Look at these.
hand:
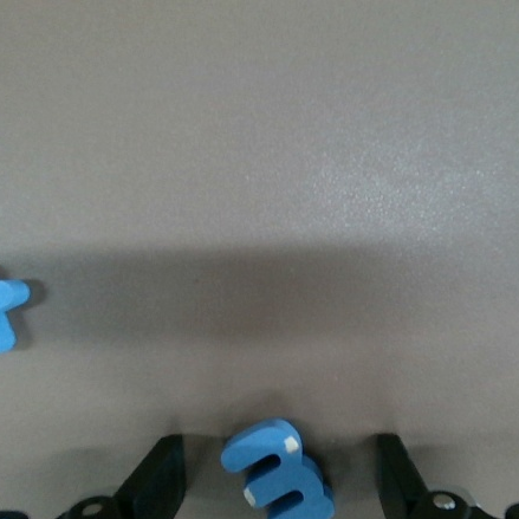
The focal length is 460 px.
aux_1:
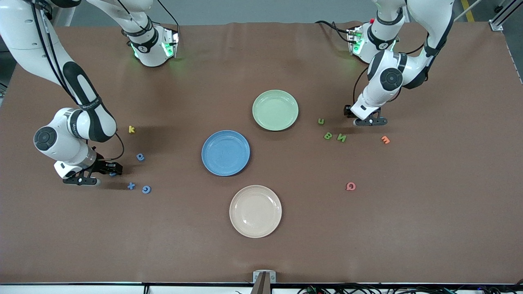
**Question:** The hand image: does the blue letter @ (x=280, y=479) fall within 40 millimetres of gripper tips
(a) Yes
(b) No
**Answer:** a

